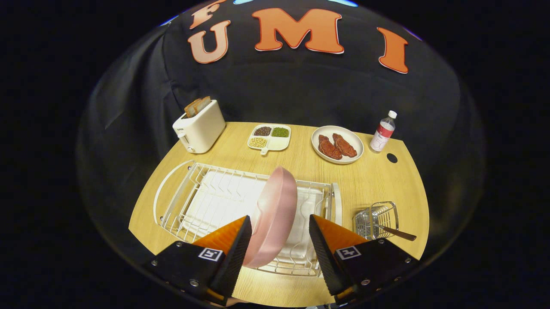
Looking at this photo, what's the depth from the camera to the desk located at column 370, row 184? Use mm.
About 357 millimeters.

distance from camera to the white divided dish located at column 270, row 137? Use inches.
About 20 inches.

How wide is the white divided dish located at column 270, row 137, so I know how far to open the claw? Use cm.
About 15 centimeters.

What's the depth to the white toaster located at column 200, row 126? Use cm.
About 40 centimeters.

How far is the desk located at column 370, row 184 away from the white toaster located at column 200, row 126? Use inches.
About 23 inches.

